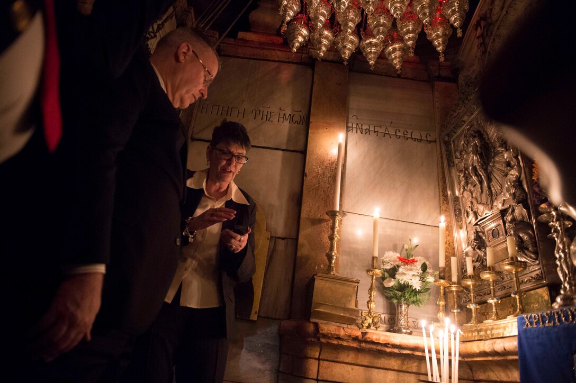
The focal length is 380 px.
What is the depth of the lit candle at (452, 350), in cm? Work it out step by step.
Opposite edges: (452, 324), (453, 382)
Actual span: about 33.6 cm
Span in pixels = sqrt((453 - 452)^2 + (382 - 324)^2) = 58 px
Depth = focal length * actual span / span in pixels = 380 * 33.6 / 58 = 220.1 cm
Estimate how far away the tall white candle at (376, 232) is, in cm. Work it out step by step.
Opposite edges: (376, 207), (375, 257)
Actual span: about 36.4 cm
Span in pixels = sqrt((376 - 375)^2 + (257 - 207)^2) = 50 px
Depth = focal length * actual span / span in pixels = 380 * 36.4 / 50 = 276.6 cm
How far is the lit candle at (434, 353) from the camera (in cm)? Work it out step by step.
Opposite edges: (430, 325), (437, 381)
Actual span: about 32.6 cm
Span in pixels = sqrt((437 - 430)^2 + (381 - 325)^2) = 56 px
Depth = focal length * actual span / span in pixels = 380 * 32.6 / 56 = 221.2 cm
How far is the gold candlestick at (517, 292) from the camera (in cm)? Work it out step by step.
Opposite edges: (514, 257), (514, 316)
Actual span: about 35.0 cm
Span in pixels = 316 - 257 = 59 px
Depth = focal length * actual span / span in pixels = 380 * 35.0 / 59 = 225.4 cm
